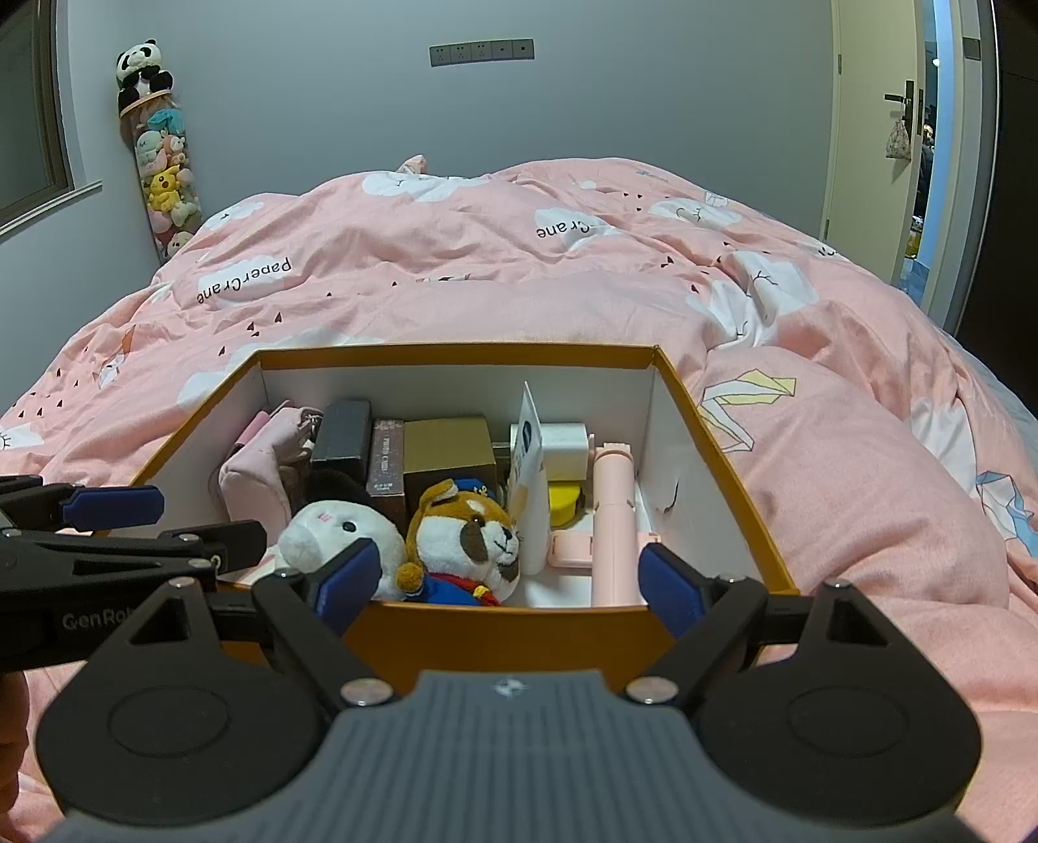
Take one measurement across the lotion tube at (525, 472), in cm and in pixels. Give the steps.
Actual size: about 10.9 cm
Opposite edges: (520, 405), (533, 574)
Size in the image = sqrt((533 - 520)^2 + (574 - 405)^2) = 169 px
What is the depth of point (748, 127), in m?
1.72
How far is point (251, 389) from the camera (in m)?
0.33
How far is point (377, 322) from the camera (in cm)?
53.6
